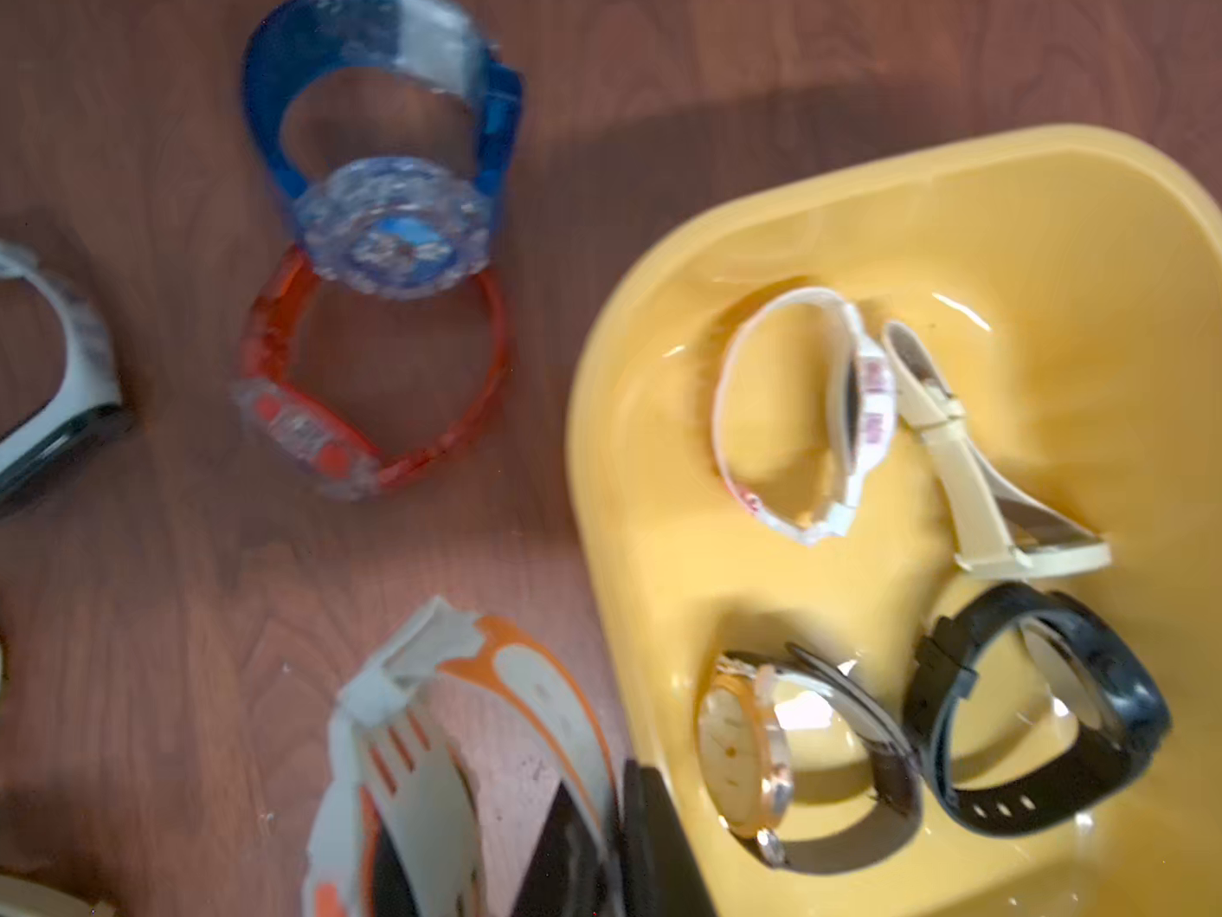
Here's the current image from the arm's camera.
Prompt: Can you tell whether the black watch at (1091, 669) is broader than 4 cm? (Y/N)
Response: Y

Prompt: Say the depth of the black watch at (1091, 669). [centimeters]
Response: 16.3 cm

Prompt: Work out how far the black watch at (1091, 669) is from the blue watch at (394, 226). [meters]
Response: 0.214 m

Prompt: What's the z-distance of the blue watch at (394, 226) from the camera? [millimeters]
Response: 130 mm

